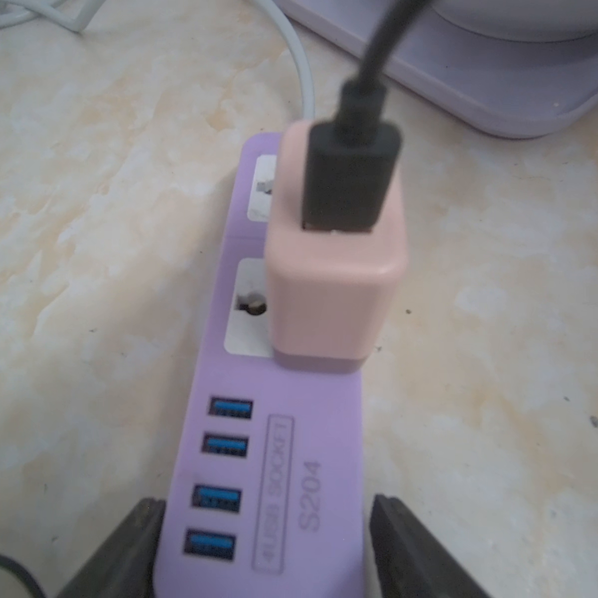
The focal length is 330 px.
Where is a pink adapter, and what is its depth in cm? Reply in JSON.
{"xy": [332, 272], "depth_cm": 6.3}
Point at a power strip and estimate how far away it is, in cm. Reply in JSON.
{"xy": [262, 528], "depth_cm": 7.3}
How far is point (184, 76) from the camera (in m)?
0.205
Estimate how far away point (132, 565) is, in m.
0.070
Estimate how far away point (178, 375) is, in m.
0.121
